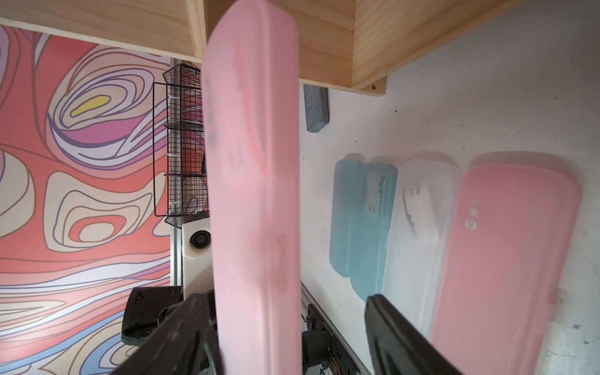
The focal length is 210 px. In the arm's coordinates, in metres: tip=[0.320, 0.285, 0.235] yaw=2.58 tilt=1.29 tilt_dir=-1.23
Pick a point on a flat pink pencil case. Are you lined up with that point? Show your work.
Flat pink pencil case: at (506, 259)
Going straight down, the gripper lands at: (546, 275)
Gap right in the picture ≈ -0.022 m
Gap up in the picture ≈ 0.007 m
Picture right, in the arm's axes = (cos(yaw), sin(yaw)) = (cos(2.58), sin(2.58)) = (-0.846, 0.533)
Picture up, in the arm's axes = (-sin(yaw), cos(yaw)) = (-0.533, -0.846)
Move = gap right × picture right + gap up × picture up = -0.022 × (-0.846, 0.533) + 0.007 × (-0.533, -0.846) = (0.015, -0.018) m
Goal = tip + move = (0.320, 0.285) + (0.015, -0.018) = (0.335, 0.267) m
Distance to move = √(0.015² + (-0.018)²) = 0.023 m
Lined up (within 0.02 m)? 0.023 ≥ 0.02, so no
